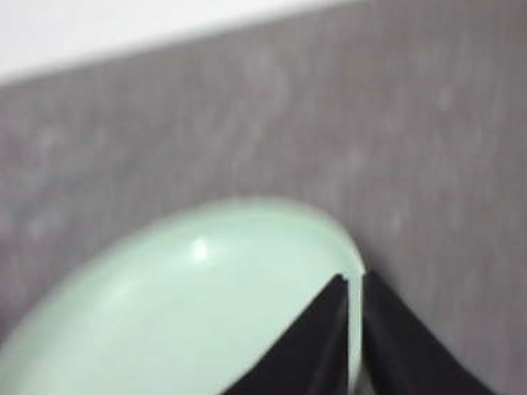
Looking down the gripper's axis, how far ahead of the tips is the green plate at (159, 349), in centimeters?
Estimated 17.0 cm.
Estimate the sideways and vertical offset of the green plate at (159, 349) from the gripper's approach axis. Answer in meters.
Go 0.103 m to the left and 0.152 m down.
